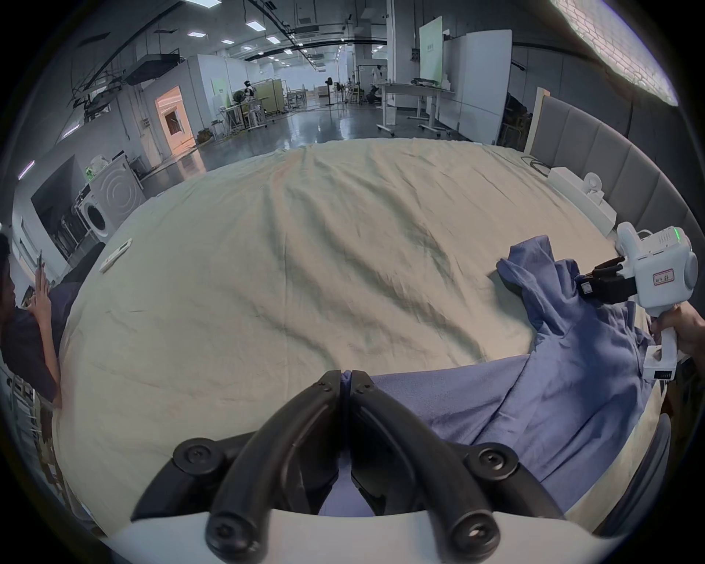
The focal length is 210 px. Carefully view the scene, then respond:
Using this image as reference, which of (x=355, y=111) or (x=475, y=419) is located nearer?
(x=475, y=419)

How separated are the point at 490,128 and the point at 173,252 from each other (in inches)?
123.60

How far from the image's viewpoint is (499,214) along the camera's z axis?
310 mm

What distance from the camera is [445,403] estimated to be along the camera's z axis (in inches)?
5.28

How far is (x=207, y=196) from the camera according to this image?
0.427m

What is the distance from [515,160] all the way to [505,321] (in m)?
0.781

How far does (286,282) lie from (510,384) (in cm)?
25.8

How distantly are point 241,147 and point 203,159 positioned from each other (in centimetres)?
92.1

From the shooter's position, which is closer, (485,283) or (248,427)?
(248,427)

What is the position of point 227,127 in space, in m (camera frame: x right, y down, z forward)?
(-3.373, -4.178, 3.893)

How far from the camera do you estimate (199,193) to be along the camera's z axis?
456mm

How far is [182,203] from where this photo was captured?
43.8cm

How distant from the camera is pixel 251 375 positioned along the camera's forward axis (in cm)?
17.0

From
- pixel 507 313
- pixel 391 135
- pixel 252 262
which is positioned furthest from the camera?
pixel 391 135

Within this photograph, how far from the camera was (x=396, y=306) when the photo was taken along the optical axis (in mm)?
208

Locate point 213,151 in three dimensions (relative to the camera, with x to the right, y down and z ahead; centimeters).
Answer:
(-289.0, -273.4, 311.2)

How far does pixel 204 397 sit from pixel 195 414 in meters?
0.023

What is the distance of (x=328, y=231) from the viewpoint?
28.6 cm

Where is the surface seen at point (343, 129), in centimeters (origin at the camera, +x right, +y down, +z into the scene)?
(-13.7, -239.5, 268.5)

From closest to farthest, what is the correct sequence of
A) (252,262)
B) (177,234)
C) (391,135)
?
(252,262)
(177,234)
(391,135)

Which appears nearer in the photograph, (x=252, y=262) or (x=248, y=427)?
(x=248, y=427)

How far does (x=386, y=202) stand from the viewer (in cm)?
33.0

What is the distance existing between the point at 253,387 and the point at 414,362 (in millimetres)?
150
